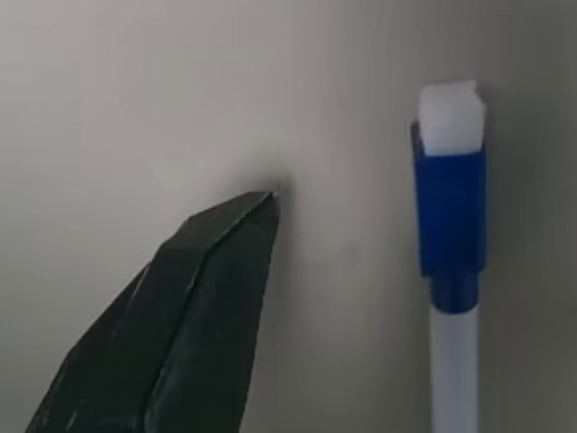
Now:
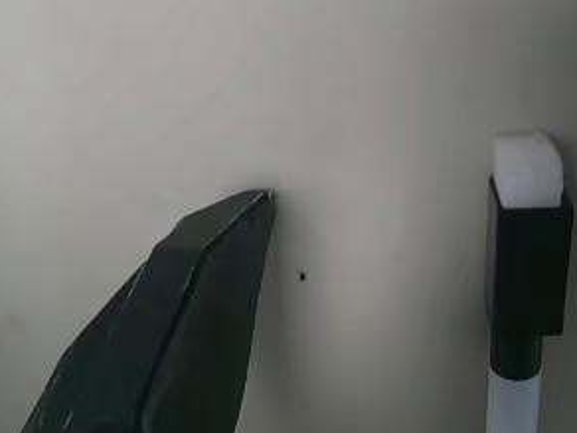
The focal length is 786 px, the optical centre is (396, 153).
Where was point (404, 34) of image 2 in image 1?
out of view
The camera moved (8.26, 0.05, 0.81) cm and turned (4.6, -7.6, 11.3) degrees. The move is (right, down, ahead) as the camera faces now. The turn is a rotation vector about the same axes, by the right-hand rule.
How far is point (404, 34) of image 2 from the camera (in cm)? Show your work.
In image 1: out of view, so can't triangulate
Estimated depth ≈ 11.4 cm
